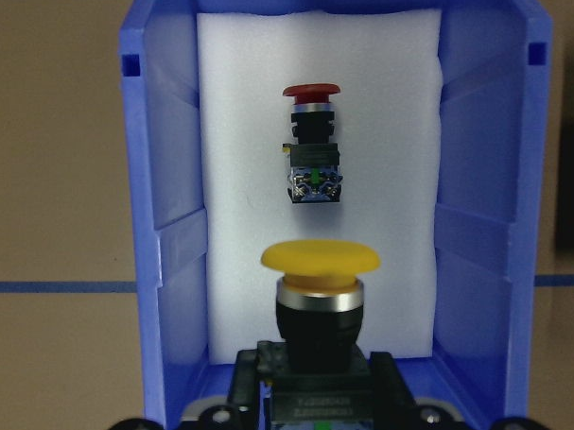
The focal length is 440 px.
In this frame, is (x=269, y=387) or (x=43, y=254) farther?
(x=43, y=254)

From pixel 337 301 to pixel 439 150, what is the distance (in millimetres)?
209

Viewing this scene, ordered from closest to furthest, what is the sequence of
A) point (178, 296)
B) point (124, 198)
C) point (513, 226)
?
point (513, 226)
point (178, 296)
point (124, 198)

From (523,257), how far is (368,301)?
0.443ft

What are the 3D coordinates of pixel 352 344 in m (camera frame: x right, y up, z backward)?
(0.022, -0.044, -0.150)

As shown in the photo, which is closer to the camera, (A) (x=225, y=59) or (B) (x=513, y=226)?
(B) (x=513, y=226)

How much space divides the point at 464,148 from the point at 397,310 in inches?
5.14

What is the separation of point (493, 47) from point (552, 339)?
10.29 inches

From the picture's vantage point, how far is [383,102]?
0.314 m

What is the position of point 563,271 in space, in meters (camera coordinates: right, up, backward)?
(0.225, -0.046, -0.357)

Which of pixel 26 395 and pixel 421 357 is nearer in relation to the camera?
pixel 421 357

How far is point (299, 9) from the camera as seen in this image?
1.007ft

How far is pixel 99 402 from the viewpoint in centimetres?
37.0

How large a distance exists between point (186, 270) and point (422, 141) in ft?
0.614

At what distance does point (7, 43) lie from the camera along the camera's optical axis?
0.340 m

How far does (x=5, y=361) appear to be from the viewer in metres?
0.367

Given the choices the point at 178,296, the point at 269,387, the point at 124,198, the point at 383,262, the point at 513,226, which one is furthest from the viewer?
the point at 124,198

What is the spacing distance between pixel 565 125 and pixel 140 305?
33.7 centimetres

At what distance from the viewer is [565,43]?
338 mm

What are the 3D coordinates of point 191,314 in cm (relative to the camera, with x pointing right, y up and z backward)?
(-6.3, -6.5, -28.8)

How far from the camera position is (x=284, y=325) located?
0.493ft

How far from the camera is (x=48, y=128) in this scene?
0.347 meters

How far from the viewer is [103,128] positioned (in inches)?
13.64
